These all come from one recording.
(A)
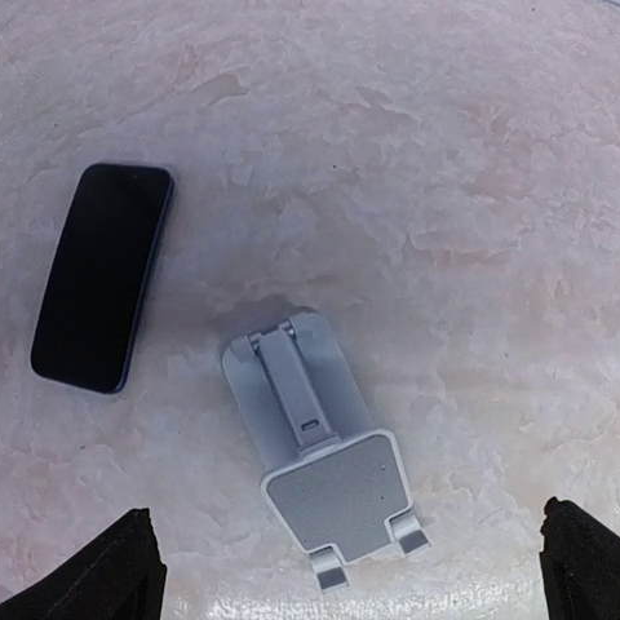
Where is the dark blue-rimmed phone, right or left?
left

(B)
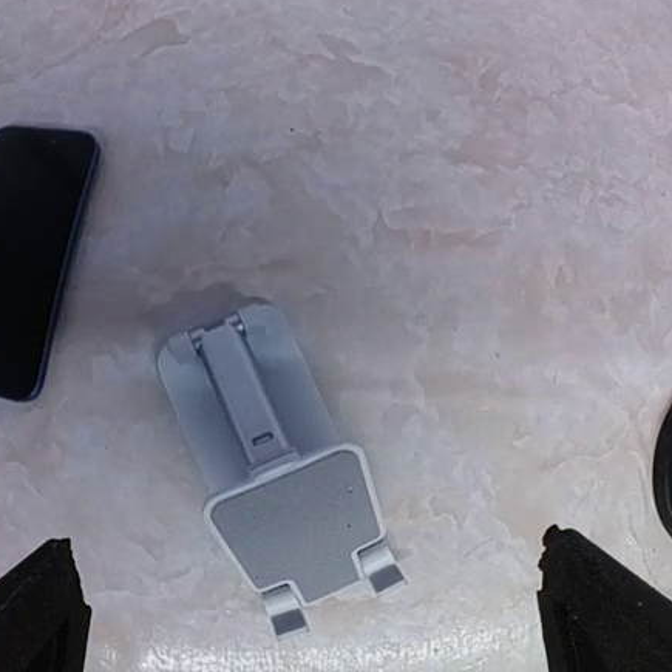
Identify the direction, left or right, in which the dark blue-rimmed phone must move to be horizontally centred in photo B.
right

